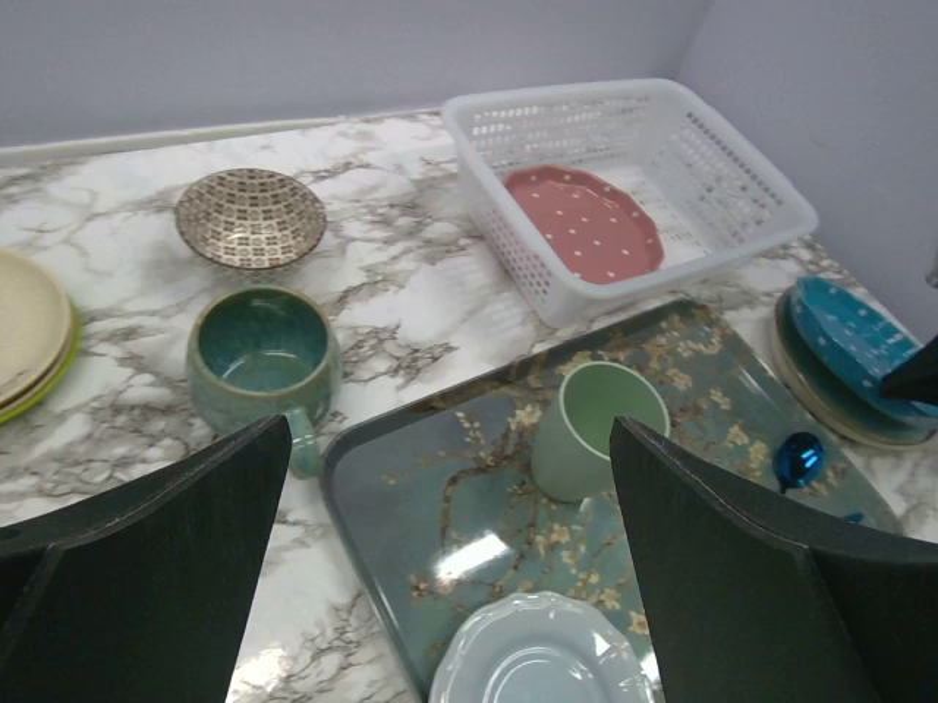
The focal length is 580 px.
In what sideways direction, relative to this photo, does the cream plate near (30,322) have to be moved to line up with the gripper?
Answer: right
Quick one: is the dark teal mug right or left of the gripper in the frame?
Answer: left
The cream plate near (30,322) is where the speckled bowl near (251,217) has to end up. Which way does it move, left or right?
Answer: left
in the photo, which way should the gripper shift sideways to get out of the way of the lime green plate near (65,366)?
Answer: right
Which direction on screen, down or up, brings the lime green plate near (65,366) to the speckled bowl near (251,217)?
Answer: up
